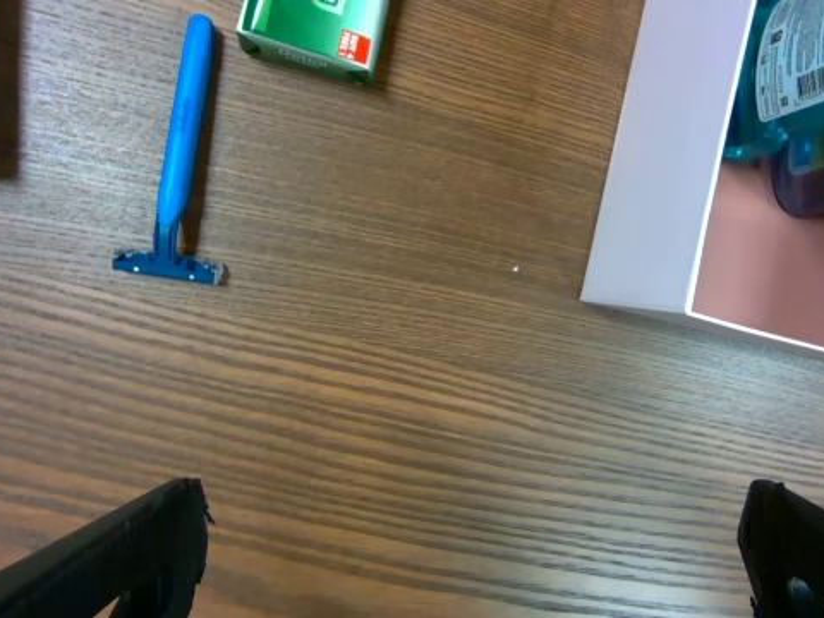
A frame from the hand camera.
Vertical direction of the box near 321,35 from the blue razor near 160,263 in the frame: up
Answer: to be horizontally centred in the photo, the blue razor near 160,263 moves right.
From the camera's view, relative to the box near 321,35, the blue razor near 160,263 is on the left.
